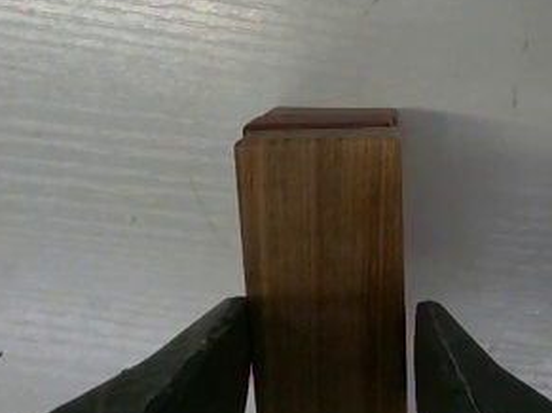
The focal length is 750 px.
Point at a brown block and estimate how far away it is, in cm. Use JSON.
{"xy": [317, 171], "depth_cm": 13.4}
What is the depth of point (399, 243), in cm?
13.6
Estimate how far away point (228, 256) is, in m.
0.185
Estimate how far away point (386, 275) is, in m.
0.138
